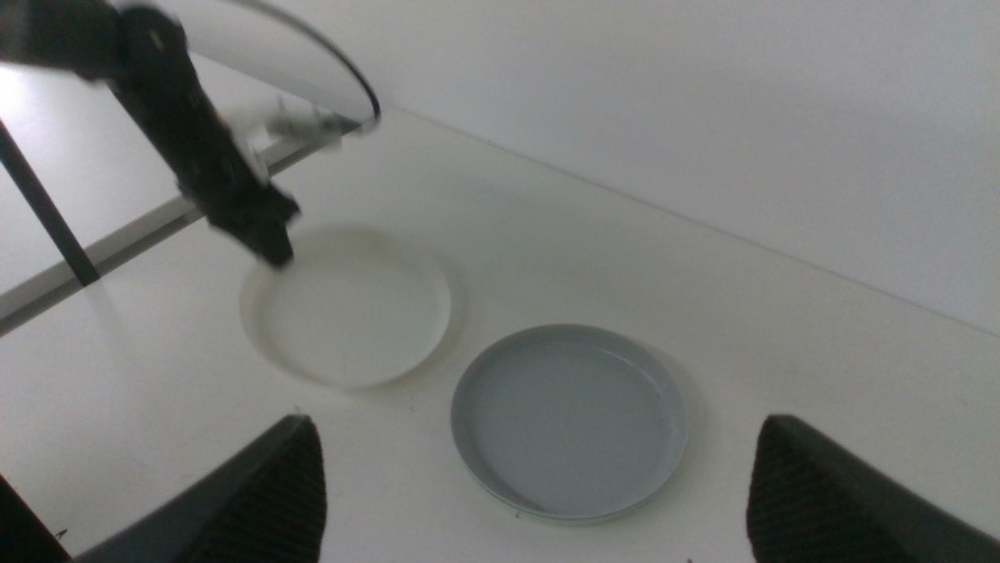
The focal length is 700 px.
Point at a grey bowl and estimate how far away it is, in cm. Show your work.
Location: (571, 421)
Endpoints: (458, 385), (681, 459)
Apparent size = √((681 − 458)² + (459 − 385)²) = 235 px
Physical size ≈ 18.4 cm
Depth = focal length × physical size / apparent size = 700 × 18.4 / 235 = 54.8 cm
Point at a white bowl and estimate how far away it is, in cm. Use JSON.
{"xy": [347, 305], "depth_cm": 67.3}
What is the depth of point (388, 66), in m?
0.921
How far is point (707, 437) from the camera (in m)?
0.548
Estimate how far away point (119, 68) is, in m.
0.473
